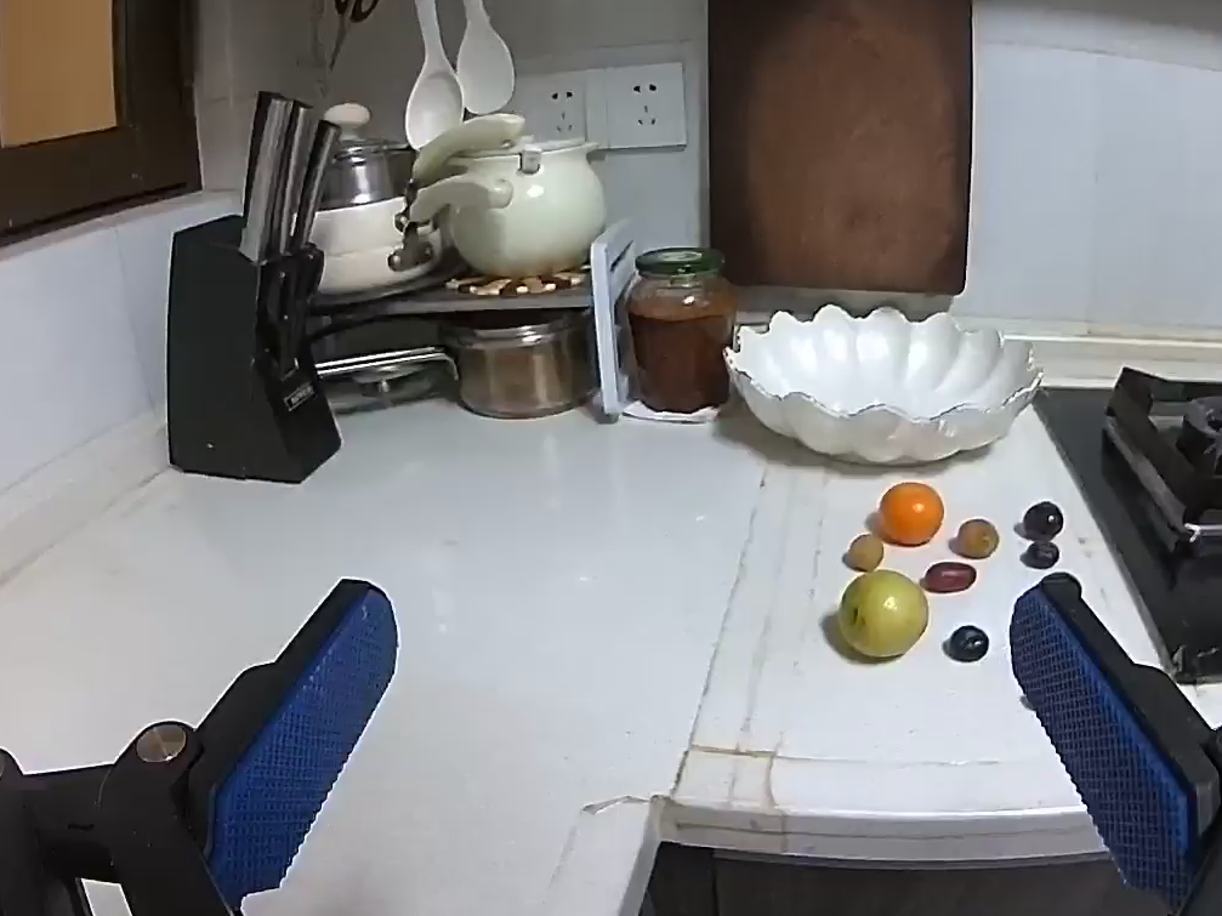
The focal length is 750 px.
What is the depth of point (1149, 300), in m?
0.736
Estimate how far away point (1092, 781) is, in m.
0.078
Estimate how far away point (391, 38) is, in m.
0.700
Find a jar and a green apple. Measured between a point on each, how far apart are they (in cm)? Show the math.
Jar: pixel (681, 300), depth: about 67.6 cm
Green apple: pixel (882, 607), depth: about 37.2 cm
Gap across the image: about 22.1 cm
Depth gap = 67.6 - 37.2 = 30.4 cm
Straight-line distance = sqrt(gap across the image^2 + depth gap^2) = sqrt(22.1^2 + 30.4^2) = 37.6 cm
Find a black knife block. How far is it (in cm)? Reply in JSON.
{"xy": [249, 409], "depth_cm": 55.9}
